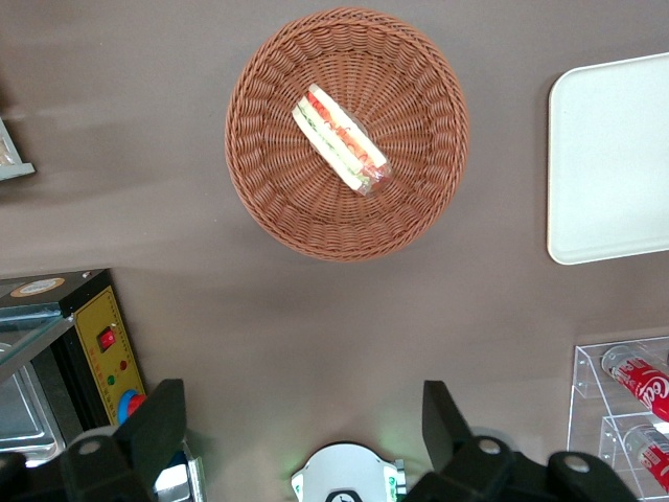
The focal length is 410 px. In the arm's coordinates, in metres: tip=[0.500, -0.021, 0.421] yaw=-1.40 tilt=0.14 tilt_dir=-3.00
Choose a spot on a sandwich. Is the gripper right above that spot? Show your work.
Sandwich: pixel (340, 139)
Where the gripper would land: (327, 205)
Offset right in the picture ~ 0.017 m
Offset up in the picture ~ 0.089 m
Picture right, in the arm's axes = (cos(yaw), sin(yaw)) = (cos(-1.40), sin(-1.40)) = (0.170, -0.985)
Picture up, in the arm's axes = (-sin(yaw), cos(yaw)) = (0.985, 0.170)
Move = offset right * picture right + offset up * picture up = 0.017 * (0.170, -0.985) + 0.089 * (0.985, 0.170) = (0.091, -0.002) m
Goal = tip + move = (0.500, -0.021) + (0.091, -0.002) = (0.591, -0.023) m
Distance to move = sqrt(0.091**2 + (-0.002)**2) = 0.091 m
Lined up (within 0.02 m)? 0.091 >= 0.02, so no
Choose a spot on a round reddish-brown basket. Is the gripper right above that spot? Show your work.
Round reddish-brown basket: pixel (273, 200)
Where the gripper would land: (327, 205)
Offset right in the picture ~ -0.071 m
Offset up in the picture ~ 0.011 m
Picture right, in the arm's axes = (cos(yaw), sin(yaw)) = (cos(-1.40), sin(-1.40)) = (0.170, -0.985)
Picture up, in the arm's axes = (-sin(yaw), cos(yaw)) = (0.985, 0.170)
Move = offset right * picture right + offset up * picture up = -0.071 * (0.170, -0.985) + 0.011 * (0.985, 0.170) = (-0.001, 0.072) m
Goal = tip + move = (0.500, -0.021) + (-0.001, 0.072) = (0.499, 0.051) m
Distance to move = sqrt((-0.001)**2 + 0.072**2) = 0.072 m
Lined up (within 0.02 m)? 0.072 >= 0.02, so no
